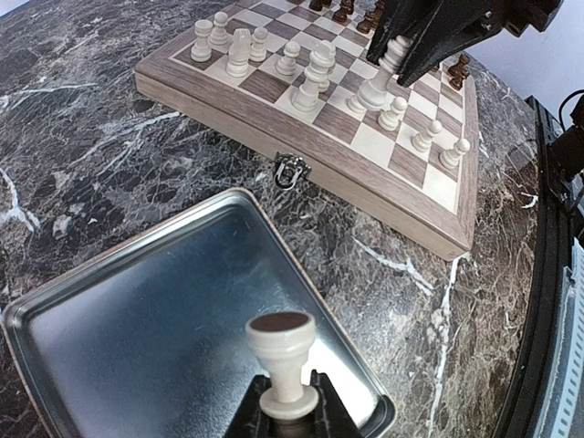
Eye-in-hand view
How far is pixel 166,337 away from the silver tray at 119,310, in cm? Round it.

3 cm.

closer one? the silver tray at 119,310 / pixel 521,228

The silver tray at 119,310.

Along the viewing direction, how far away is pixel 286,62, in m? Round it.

0.22 m.

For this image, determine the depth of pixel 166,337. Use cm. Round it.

15 cm.

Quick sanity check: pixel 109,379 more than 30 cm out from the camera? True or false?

False.

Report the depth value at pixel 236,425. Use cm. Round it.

6 cm.

